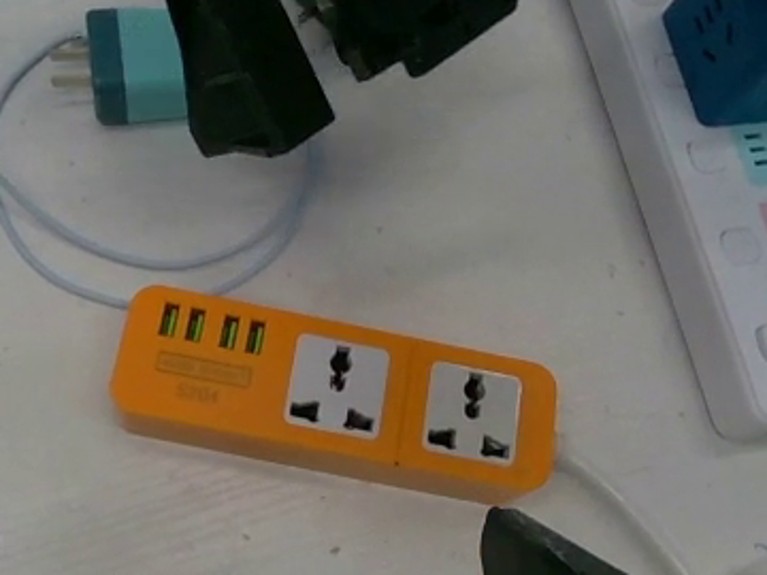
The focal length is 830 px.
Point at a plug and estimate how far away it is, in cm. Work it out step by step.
Position in the image: (133, 52)
Edges: (111, 8), (122, 125)
Size in pixels = √((122 - 111)² + (125 - 8)²) = 118 px
Actual size ≈ 4.6 cm
Depth = focal length × actual size / size in pixels = 830 × 4.6 / 118 = 32.4 cm
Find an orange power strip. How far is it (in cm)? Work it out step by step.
Position in the image: (222, 375)
Edges: (120, 353), (554, 443)
Size in pixels = √((554 - 120)² + (443 - 353)²) = 443 px
Actual size ≈ 15.6 cm
Depth = focal length × actual size / size in pixels = 830 × 15.6 / 443 = 29.2 cm
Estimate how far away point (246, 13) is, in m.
0.213
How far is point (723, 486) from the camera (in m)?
0.331
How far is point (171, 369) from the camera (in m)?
0.288
